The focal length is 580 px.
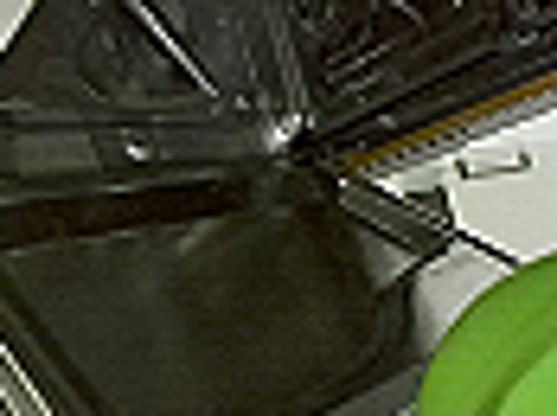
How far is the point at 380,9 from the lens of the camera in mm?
809

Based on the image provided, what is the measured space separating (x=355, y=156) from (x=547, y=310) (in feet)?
2.539

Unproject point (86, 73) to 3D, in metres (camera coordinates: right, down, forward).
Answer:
(-0.246, -0.172, 0.768)

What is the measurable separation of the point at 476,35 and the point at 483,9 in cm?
2.9

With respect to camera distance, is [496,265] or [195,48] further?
[195,48]

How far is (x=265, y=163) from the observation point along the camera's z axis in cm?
87.0

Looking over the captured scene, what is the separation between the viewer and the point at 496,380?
0.376ft

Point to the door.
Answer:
(182,323)

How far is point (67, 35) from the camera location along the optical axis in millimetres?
770

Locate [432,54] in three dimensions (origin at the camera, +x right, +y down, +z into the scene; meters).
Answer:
(0.200, -0.199, 0.759)

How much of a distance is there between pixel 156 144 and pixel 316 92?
26.8 cm

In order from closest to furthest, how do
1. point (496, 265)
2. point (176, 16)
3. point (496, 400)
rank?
point (496, 400) < point (496, 265) < point (176, 16)

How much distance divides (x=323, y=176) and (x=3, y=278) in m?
0.481

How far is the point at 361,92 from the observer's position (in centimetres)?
85.2

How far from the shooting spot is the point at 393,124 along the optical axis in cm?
82.1

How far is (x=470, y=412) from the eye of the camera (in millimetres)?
114

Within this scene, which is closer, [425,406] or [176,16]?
[425,406]

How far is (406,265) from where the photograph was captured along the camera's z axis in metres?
0.700
